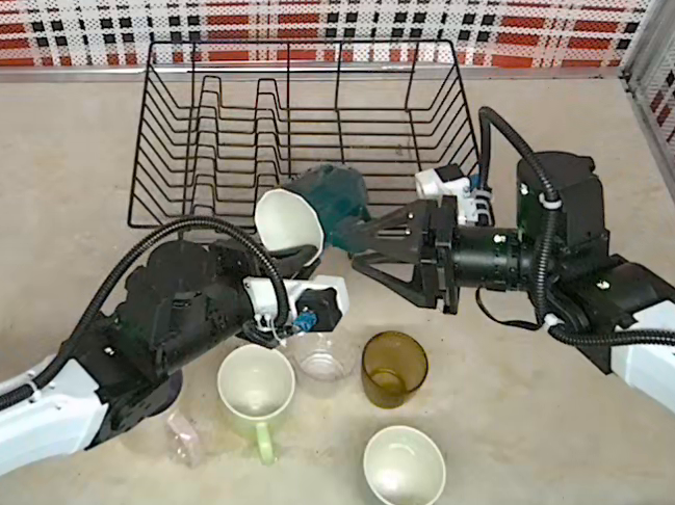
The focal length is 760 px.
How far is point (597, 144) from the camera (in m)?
1.131
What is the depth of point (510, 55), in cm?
126.5
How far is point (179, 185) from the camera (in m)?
1.078
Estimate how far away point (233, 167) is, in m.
1.088
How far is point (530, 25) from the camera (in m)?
1.231
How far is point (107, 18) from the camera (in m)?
1.215
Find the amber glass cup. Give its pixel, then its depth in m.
(394, 366), 0.901 m
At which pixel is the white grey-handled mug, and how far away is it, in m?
(405, 469), 0.851 m
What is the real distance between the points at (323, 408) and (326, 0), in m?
0.625
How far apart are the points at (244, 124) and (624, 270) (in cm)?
60.4
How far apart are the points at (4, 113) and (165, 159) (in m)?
0.301
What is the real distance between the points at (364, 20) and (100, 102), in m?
0.446
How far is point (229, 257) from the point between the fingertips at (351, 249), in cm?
12.2
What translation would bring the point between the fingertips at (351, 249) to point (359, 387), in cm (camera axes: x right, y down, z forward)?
2.9, 17.9, 13.9
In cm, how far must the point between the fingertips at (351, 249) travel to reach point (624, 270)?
24.2
